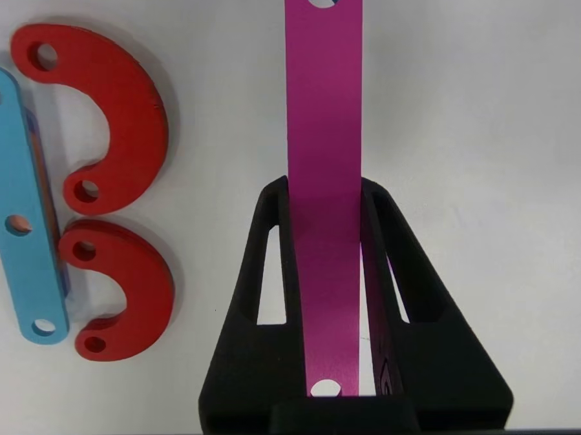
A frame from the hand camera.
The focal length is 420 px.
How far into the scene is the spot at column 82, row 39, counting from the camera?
The distance from the camera to the spot at column 82, row 39 comes out to 5.6 in.
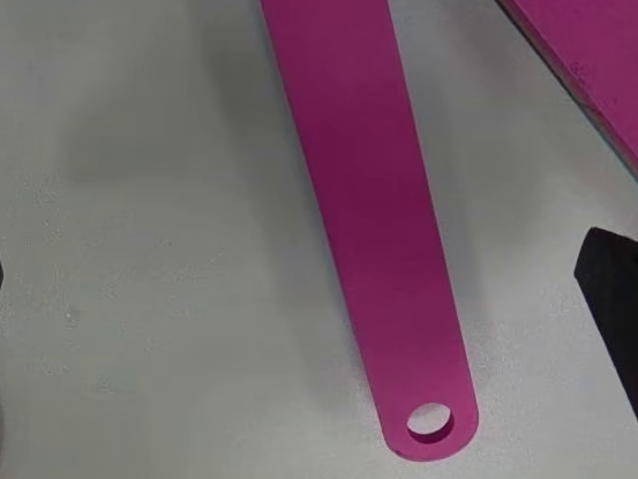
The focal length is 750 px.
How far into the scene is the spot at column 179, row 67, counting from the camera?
The distance from the camera to the spot at column 179, row 67 comes out to 5.4 in.
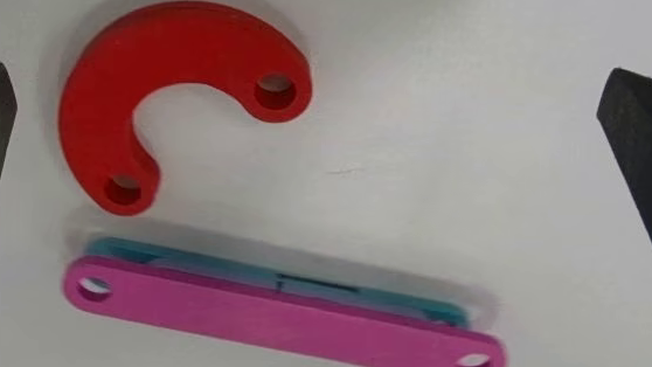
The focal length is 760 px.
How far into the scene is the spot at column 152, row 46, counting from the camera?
The distance from the camera to the spot at column 152, row 46 comes out to 6.9 in.
